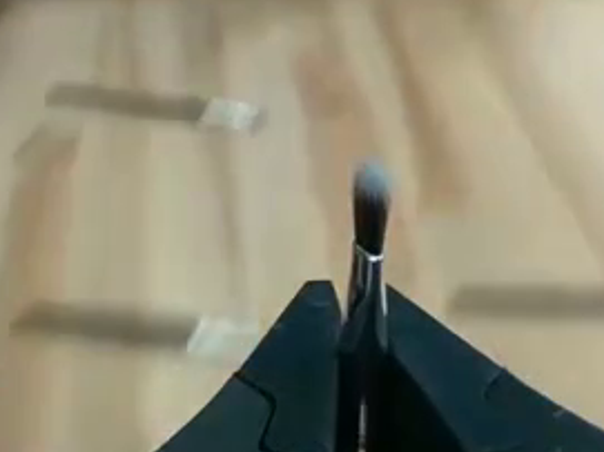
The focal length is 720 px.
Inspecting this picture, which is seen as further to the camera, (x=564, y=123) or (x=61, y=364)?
(x=564, y=123)

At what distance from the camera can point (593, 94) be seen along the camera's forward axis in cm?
47.3

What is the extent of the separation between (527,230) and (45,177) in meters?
0.266

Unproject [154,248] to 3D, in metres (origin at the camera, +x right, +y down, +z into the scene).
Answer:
(-0.075, 0.011, 0.372)

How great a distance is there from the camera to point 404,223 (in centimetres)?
38.9

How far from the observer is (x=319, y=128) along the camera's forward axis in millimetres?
444

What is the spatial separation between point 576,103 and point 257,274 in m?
0.246

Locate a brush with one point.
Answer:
[362,277]

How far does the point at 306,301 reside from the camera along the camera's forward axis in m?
0.098

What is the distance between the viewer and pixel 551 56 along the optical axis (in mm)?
502

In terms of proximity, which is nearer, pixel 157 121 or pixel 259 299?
pixel 259 299

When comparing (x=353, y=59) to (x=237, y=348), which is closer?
(x=237, y=348)

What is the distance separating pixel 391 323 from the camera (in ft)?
0.295

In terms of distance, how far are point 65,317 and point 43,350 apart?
0.064 ft

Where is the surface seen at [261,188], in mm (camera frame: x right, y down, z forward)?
(-23, -21, 405)

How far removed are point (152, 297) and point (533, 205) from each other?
21.0cm

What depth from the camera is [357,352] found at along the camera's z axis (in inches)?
3.62

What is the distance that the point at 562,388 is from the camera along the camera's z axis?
0.321m
